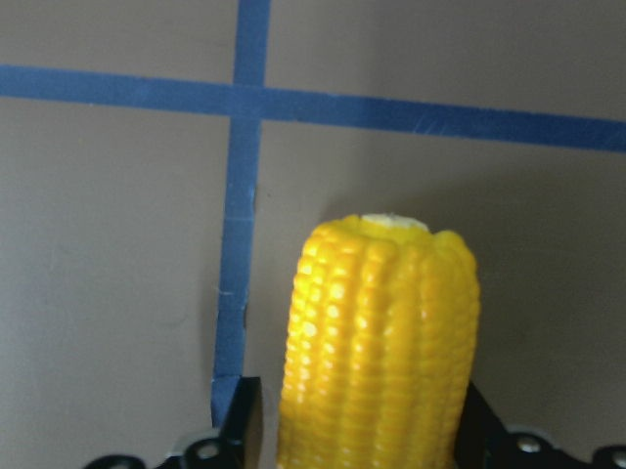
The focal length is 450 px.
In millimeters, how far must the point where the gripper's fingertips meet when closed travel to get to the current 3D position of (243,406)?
50

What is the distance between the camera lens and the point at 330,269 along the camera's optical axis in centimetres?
11.1

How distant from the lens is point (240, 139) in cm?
14.4

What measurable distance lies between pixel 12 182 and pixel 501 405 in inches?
7.07

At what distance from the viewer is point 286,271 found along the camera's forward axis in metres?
0.150

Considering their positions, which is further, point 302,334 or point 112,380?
point 112,380

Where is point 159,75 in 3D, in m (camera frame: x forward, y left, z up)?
(0.141, 0.049, 0.049)

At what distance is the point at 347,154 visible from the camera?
0.472ft

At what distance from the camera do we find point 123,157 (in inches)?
5.71

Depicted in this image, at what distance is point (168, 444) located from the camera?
159 millimetres

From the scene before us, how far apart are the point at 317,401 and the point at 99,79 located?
117 mm

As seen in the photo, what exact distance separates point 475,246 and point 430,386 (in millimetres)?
56

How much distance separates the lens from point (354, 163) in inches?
5.68

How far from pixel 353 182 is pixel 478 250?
47 millimetres

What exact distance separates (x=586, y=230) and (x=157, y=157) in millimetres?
140

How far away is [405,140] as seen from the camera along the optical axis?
143 millimetres

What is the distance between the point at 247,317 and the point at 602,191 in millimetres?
122

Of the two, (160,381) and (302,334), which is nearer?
(302,334)

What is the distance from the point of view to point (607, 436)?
15.7 cm

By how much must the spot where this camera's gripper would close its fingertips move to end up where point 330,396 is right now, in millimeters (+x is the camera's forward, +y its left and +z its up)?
(-49, 9, 18)

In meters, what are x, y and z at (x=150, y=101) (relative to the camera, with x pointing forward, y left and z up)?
(0.142, 0.053, 0.042)

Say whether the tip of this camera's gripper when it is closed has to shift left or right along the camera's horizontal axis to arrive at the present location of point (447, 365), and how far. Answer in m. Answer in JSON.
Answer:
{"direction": "right", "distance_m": 0.020}

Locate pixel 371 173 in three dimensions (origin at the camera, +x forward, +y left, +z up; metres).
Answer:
(0.145, -0.017, 0.019)

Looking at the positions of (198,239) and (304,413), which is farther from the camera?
(198,239)
